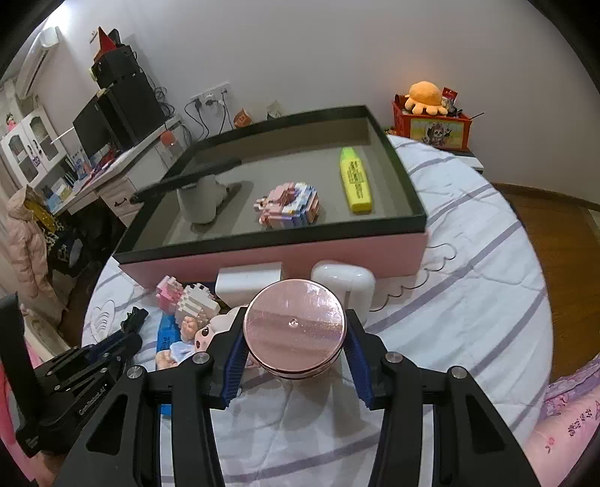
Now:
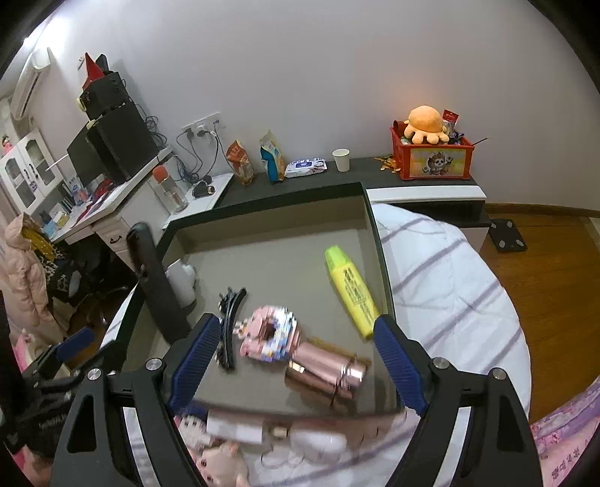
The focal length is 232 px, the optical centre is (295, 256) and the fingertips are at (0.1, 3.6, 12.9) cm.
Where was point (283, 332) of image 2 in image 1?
[304, 196]
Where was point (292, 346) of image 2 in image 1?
[311, 209]
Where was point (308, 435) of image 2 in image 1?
[332, 269]
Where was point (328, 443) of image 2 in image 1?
[355, 277]
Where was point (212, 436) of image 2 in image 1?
[221, 302]
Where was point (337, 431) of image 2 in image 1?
[362, 266]
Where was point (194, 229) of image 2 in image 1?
[211, 152]
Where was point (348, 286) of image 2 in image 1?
[350, 171]
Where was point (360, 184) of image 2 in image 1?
[364, 107]
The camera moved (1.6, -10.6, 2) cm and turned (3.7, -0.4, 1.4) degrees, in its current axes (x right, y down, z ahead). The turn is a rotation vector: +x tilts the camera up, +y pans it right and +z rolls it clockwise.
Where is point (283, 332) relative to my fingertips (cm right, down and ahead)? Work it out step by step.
Match in image 1: (304, 196)
Lens distortion: small
With the camera's turn undone = (304, 196) rotated by (-3.7, 0.4, -1.4) degrees = (304, 212)
Disparity in y = 212 − 332 = -120 px
Pixels from centre = 212 − 256 = -44 px
Depth = (focal length × move down − pixels from centre × move ahead) ÷ disparity = (232 × (-10.6) − (-44) × 2) ÷ (-120) = (-2459.2 − (-88)) ÷ (-120) = -2371.2 ÷ (-120) = 19.8 cm
Right of the camera ≈ -1.0 cm
Down from the camera ≈ 6.7 cm
Offset = (right, down, depth) − fingertips = (-1.0, 6.7, 19.8) − (0.1, 3.6, 12.9) = (-1.1, 3.1, 6.9) cm
Between the fingers? no
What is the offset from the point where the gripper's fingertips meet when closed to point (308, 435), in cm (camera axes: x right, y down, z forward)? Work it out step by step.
Match in image 1: (332, 269)
Lens distortion: too large to triangulate
Estimated depth ≈ 12.3 cm
Right of the camera ≈ 0.9 cm
Down from the camera ≈ 12.2 cm
Offset = (right, down, depth) − fingertips = (0.9, 12.2, 12.3) − (0.1, 3.6, 12.9) = (0.8, 8.6, -0.6) cm
Between the fingers? no
